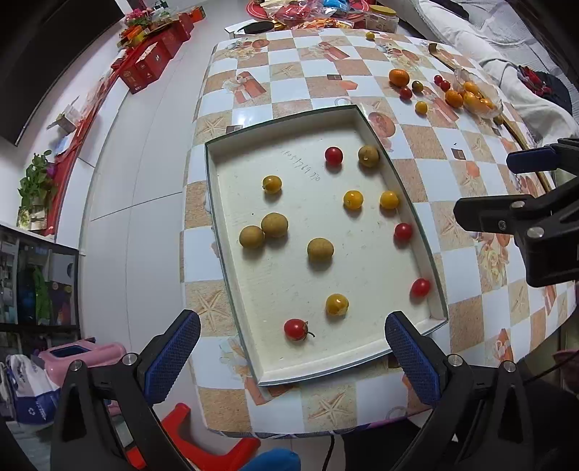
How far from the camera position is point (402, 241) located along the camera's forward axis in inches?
9.28

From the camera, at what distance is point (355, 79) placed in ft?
0.987

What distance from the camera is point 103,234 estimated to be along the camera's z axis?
0.941 m

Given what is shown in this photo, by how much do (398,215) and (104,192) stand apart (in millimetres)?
1542

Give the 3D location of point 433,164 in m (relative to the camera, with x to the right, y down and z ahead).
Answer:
(0.201, -0.117, 0.255)

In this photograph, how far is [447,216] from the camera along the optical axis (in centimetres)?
23.8

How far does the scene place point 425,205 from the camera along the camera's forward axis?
0.801 ft

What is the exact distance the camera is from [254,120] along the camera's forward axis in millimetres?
294

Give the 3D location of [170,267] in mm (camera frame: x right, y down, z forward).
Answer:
(-521, 85, 860)

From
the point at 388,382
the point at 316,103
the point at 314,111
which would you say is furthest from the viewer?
the point at 316,103

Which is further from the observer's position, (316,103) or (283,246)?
(316,103)

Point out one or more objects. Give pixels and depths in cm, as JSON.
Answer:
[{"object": "stemmed red tomato", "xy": [296, 329], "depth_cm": 20.8}, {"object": "shallow white tray", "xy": [232, 139], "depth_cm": 25.6}]

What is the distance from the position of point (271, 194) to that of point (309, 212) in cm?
5.1

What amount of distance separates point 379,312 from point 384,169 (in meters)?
0.168

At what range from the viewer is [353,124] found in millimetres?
275

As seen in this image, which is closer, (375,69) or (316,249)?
(316,249)

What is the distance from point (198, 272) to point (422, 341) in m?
0.238

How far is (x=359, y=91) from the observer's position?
0.961 ft
